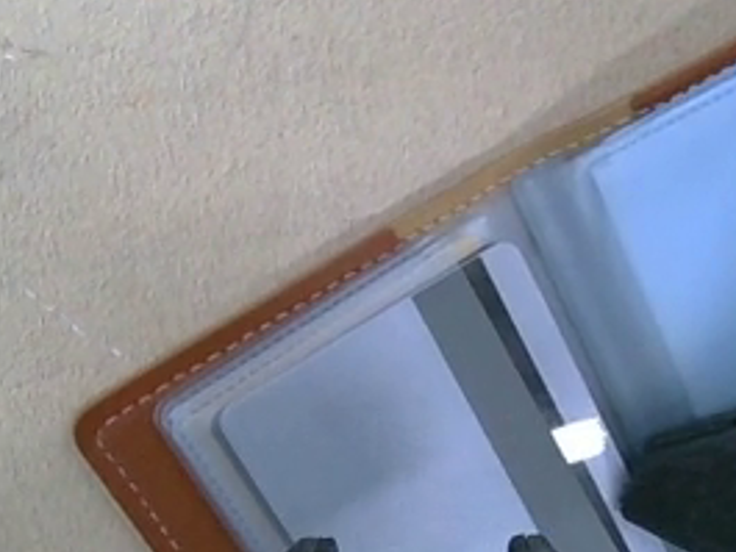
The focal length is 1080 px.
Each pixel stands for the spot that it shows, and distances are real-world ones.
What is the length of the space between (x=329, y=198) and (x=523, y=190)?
30 millimetres

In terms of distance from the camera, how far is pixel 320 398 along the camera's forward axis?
0.17 m

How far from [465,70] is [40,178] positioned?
0.07 meters

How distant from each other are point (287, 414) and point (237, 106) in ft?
0.15

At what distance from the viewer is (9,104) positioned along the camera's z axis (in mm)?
158

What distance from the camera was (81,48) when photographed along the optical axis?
0.16 meters

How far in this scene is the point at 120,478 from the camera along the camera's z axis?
16.9 centimetres

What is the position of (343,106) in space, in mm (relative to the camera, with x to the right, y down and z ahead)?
(-3, -25, 169)

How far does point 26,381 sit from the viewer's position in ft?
0.54

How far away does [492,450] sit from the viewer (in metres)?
0.17

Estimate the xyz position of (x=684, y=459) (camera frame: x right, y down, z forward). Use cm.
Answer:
(5.2, 3.0, 17.1)

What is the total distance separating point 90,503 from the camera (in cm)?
17.0

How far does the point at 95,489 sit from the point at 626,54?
11.0 cm

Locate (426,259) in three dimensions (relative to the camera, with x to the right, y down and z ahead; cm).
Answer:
(0.9, -0.2, 16.9)

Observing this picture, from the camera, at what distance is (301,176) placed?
6.66 inches

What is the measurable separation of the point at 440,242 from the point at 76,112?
5.6cm

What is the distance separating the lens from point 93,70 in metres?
0.16

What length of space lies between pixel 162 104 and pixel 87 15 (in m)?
0.01
